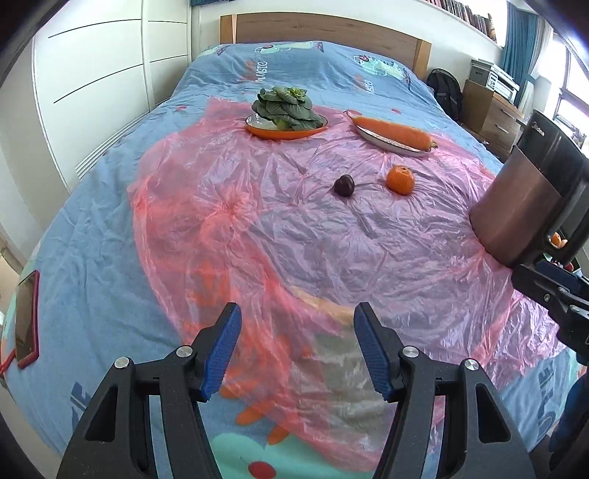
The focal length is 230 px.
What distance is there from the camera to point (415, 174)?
0.33 m

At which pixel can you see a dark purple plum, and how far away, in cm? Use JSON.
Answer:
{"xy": [344, 185], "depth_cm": 27.7}

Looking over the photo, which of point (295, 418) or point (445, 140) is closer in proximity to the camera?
point (295, 418)

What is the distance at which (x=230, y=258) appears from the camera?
0.650 ft

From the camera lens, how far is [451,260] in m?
0.23

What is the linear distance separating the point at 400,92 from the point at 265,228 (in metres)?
1.22

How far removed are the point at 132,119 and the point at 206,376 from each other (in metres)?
1.27

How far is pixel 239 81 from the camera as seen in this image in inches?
31.39

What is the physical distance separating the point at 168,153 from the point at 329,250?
1.026 feet

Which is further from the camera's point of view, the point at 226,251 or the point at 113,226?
the point at 113,226

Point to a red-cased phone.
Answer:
(26, 321)

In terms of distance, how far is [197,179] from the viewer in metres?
0.27

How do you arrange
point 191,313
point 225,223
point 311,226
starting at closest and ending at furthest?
point 191,313 → point 225,223 → point 311,226

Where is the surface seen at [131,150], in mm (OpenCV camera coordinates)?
(-355, -212, 359)

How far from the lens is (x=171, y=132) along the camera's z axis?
0.41m

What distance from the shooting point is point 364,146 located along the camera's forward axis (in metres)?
0.38

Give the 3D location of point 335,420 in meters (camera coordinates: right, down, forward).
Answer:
(0.029, 0.123, 0.126)

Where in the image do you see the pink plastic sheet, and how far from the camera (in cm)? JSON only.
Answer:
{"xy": [280, 228], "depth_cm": 23.4}

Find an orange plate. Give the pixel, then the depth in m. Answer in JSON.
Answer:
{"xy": [258, 131], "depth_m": 0.376}

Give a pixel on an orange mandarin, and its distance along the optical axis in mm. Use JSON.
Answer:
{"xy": [400, 179], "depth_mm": 290}

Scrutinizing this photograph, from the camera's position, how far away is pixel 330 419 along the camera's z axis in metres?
0.13

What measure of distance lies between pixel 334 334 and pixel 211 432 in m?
0.13
